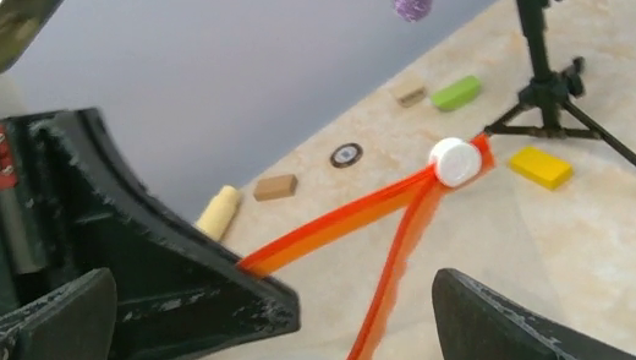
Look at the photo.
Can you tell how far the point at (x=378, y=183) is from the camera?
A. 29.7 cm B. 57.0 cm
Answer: B
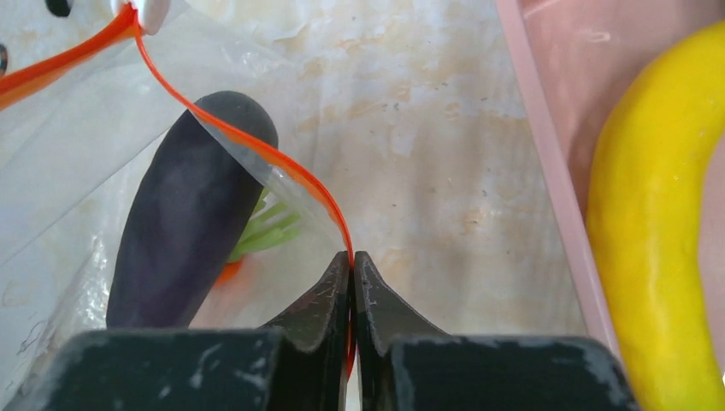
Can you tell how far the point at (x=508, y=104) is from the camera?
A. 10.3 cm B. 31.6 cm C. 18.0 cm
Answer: C
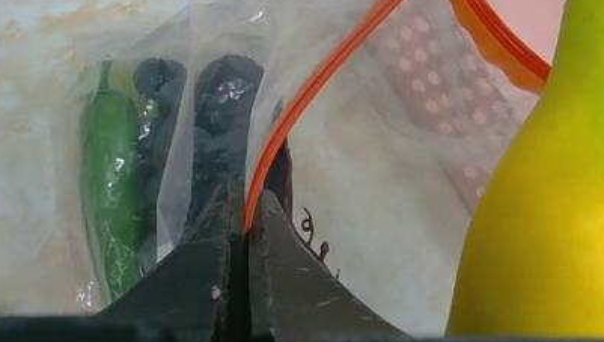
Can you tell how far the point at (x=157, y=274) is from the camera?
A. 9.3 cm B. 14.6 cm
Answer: A
